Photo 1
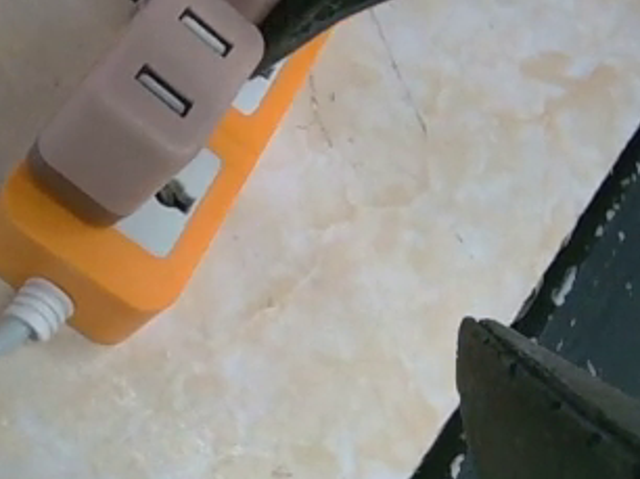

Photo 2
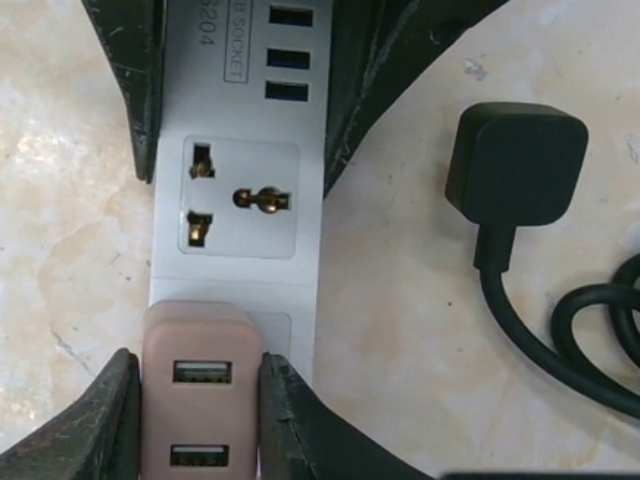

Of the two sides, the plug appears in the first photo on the left.
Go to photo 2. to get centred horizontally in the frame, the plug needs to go left.
